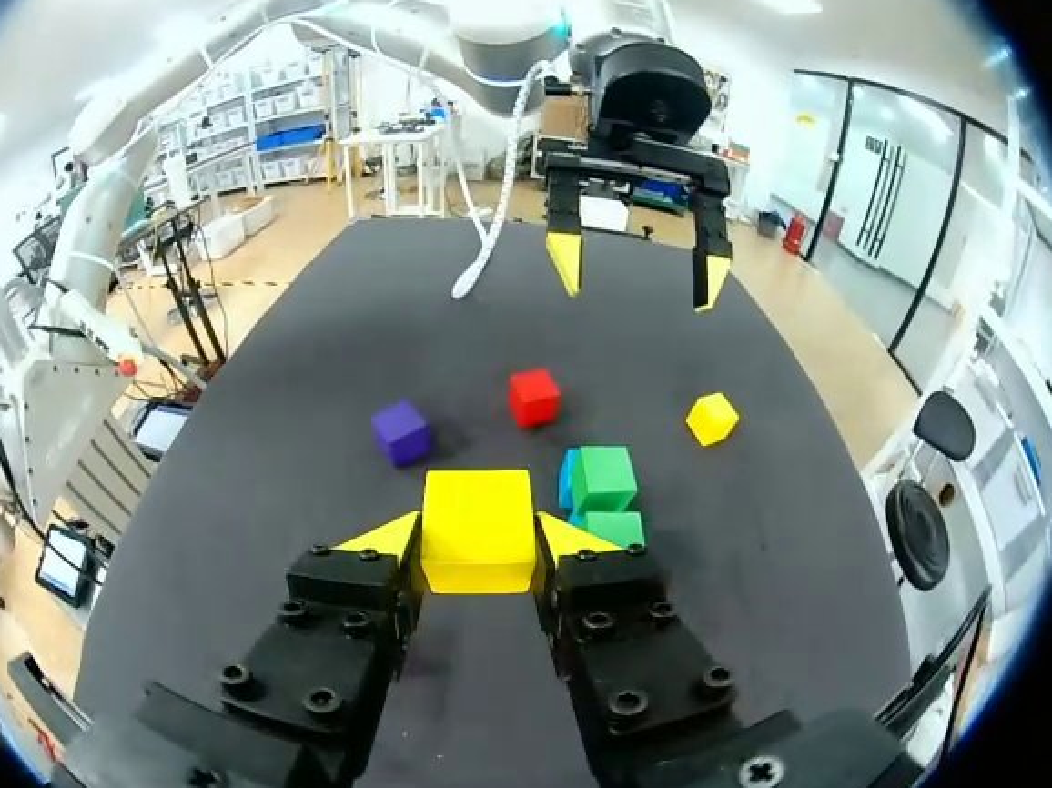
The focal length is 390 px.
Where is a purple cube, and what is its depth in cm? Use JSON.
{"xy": [401, 428], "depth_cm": 25.3}
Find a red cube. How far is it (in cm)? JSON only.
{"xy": [536, 399], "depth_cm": 28.2}
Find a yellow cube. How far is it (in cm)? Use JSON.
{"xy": [712, 417], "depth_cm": 27.8}
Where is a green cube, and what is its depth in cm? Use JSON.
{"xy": [603, 483], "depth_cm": 19.6}
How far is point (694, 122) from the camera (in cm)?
17.1
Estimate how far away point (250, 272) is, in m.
2.032
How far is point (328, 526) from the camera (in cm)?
22.4
